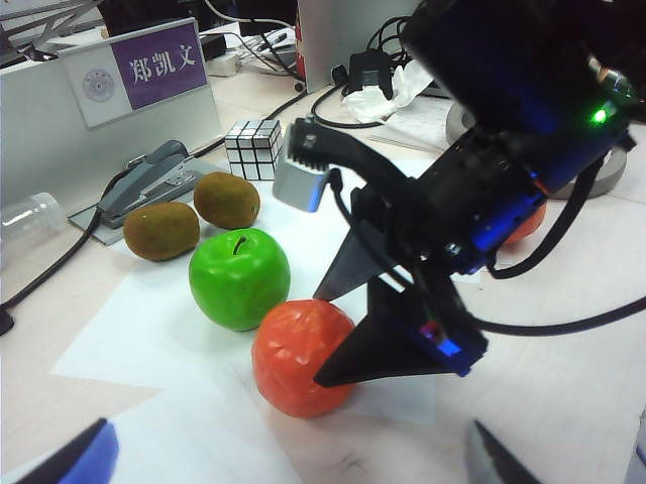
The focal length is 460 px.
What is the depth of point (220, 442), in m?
0.305
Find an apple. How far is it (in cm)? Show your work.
Position in the image: (238, 271)
Edge pixels: (202, 311), (275, 241)
Apparent size = sqrt((275 - 202)^2 + (311 - 241)^2) = 101 px
Actual size ≈ 7.8 cm
Distance = focal length * actual size / apparent size = 460 * 7.8 / 101 = 35.5 cm
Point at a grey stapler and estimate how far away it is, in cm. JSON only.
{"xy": [159, 176], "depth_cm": 54.0}
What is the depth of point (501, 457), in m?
0.084
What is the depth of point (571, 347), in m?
0.343
